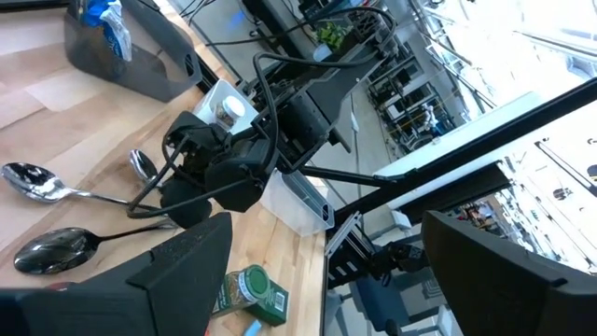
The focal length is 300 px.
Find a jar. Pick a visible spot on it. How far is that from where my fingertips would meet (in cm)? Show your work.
Where the fingertips would meet: pixel (329, 223), depth ≈ 11.0 cm
Jar: pixel (229, 111), depth ≈ 54.7 cm
Ahead = object depth - fingertip depth = 54.7 - 11.0 = 43.7 cm
Right of the fingertips ≈ -14.1 cm
Down from the fingertips ≈ -12.6 cm
Distance = sqrt(ahead^2 + right^2 + down^2) = sqrt(43.7^2 + (-14.1)^2 + (-12.6)^2) = 47.6 cm
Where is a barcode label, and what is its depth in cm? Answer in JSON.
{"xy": [281, 299], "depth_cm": 52.1}
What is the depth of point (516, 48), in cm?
408.6
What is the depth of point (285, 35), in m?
1.06
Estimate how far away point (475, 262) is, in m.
0.08
